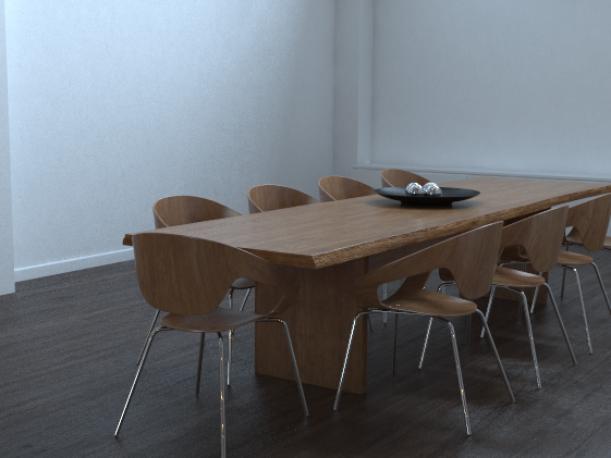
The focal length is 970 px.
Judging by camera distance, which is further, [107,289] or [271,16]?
[271,16]

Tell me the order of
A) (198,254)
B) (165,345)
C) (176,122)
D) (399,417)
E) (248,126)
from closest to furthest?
1. (198,254)
2. (399,417)
3. (165,345)
4. (176,122)
5. (248,126)

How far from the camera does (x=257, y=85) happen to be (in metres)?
9.19

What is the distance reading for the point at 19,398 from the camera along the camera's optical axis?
4265 millimetres

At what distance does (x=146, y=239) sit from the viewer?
366 centimetres

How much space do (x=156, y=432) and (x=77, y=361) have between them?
45.7 inches

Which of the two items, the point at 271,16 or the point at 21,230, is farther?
the point at 271,16

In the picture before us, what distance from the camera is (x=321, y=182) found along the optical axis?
20.0ft

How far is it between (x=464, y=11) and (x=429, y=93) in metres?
0.89

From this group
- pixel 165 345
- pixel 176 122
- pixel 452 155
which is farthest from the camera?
pixel 452 155

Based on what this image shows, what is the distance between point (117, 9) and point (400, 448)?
4.98m

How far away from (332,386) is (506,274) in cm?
113

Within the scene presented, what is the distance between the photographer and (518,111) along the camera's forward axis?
9.56 meters

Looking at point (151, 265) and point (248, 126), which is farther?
point (248, 126)

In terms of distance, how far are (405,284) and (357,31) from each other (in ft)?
20.0

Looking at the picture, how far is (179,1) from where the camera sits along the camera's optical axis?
8.17 meters

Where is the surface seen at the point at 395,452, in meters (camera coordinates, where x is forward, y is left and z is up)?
(3.68, -0.34, -0.85)

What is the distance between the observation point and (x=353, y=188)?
20.8 ft

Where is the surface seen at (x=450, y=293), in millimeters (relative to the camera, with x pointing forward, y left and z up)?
(6684, -997, -444)

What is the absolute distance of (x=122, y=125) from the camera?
304 inches

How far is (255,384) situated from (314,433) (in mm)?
707

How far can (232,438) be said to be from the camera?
380 centimetres

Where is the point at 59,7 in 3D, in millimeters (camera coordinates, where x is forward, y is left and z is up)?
(7075, 1812, 1634)
